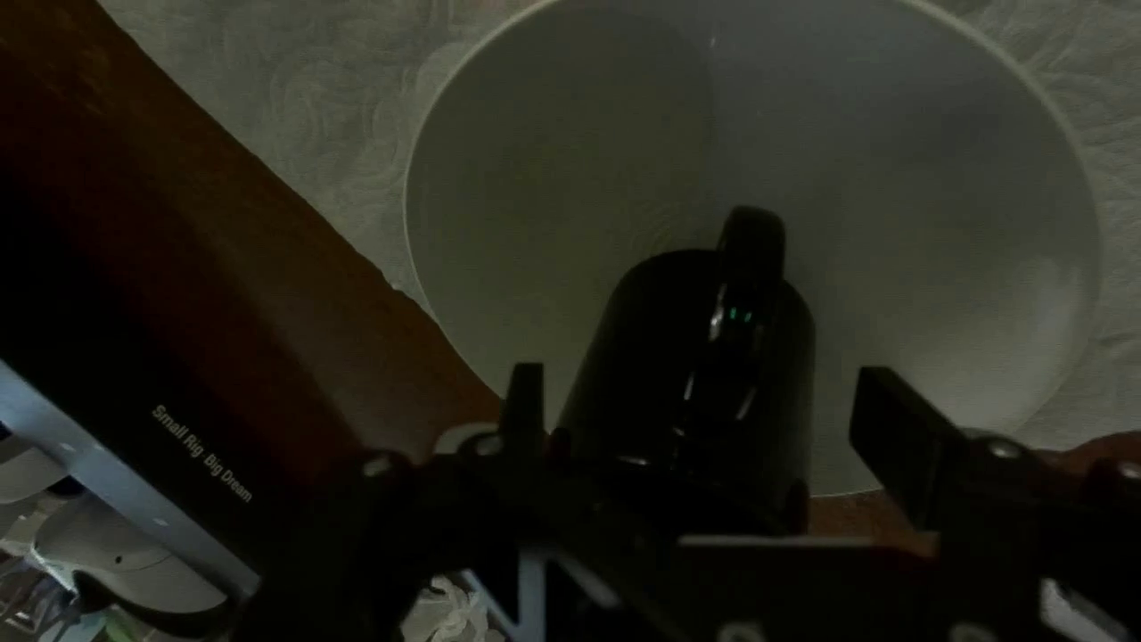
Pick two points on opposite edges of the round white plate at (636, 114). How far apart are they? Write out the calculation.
Physical size ≈ 20.9 cm
Edge pixels: (410, 246), (1099, 246)
Size in the image = 1099 − 410 = 689 px
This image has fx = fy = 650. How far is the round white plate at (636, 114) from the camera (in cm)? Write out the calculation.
Distance from the camera = focal length × physical size / size in the image = 650 × 20.9 / 689 = 19.7 cm
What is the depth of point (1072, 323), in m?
0.19
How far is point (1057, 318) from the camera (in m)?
0.19
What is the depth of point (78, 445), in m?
0.39
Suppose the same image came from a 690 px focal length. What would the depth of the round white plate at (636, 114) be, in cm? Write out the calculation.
Distance from the camera = focal length × physical size / size in the image = 690 × 20.9 / 689 = 20.9 cm
